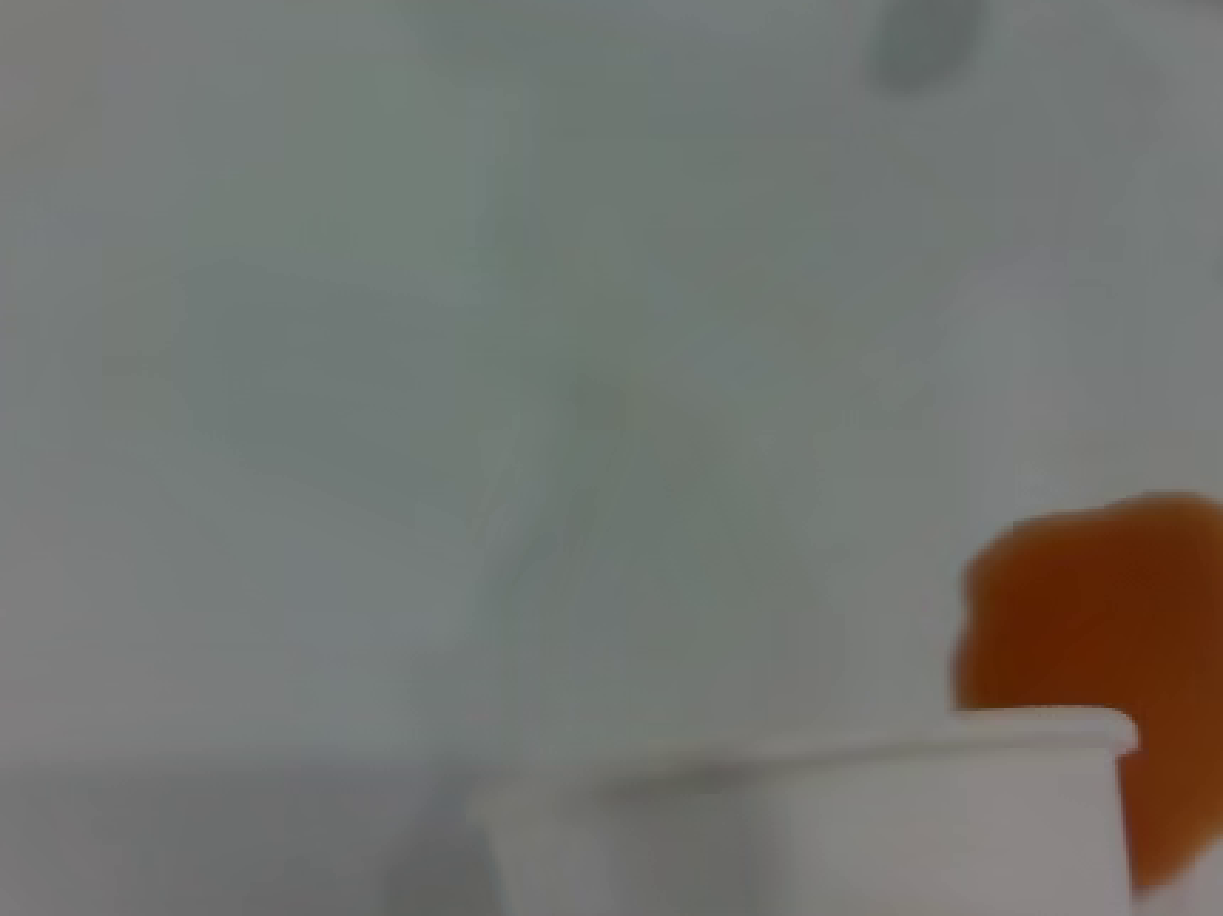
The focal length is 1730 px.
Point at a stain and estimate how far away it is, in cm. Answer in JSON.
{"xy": [1136, 655], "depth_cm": 24.2}
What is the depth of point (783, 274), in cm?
26.6
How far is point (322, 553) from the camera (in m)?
0.247
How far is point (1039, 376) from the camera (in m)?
0.260
